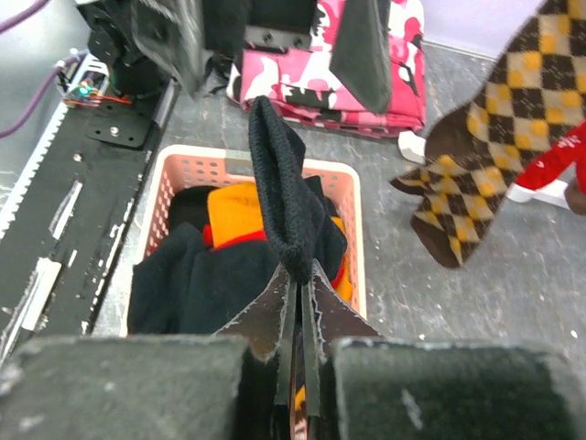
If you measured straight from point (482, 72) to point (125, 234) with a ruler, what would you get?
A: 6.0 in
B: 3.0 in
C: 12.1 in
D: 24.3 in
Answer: D
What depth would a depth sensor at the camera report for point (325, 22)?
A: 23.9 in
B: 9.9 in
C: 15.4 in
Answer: A
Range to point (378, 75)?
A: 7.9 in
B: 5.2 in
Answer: A
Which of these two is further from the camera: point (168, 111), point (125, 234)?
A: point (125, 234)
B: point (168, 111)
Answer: B
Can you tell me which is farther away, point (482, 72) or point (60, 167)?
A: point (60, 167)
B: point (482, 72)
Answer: B
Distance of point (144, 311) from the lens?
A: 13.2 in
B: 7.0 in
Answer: A
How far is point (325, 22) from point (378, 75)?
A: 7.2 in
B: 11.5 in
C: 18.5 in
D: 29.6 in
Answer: C
